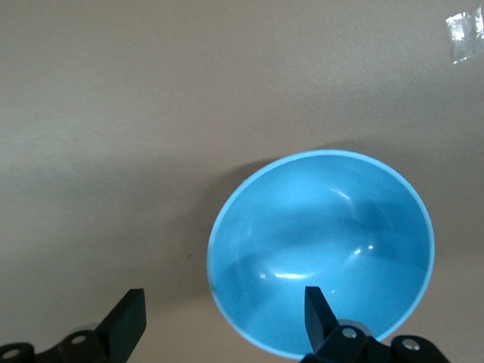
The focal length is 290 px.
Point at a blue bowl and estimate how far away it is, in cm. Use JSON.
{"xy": [330, 219], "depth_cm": 21.0}
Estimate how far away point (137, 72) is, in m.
0.199
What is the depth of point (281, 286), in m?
0.212
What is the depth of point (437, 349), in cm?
9.6
